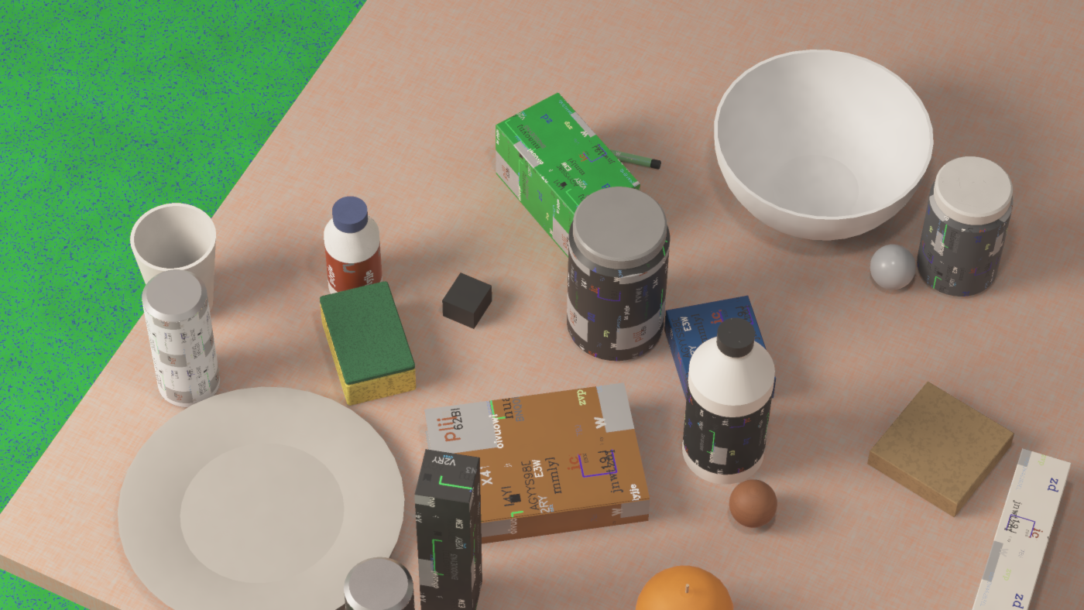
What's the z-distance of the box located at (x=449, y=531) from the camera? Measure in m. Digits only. 2.15
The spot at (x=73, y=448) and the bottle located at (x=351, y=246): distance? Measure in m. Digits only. 0.29
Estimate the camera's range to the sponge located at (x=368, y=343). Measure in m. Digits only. 2.38
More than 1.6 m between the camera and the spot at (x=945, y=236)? yes
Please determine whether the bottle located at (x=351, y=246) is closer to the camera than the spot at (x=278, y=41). yes
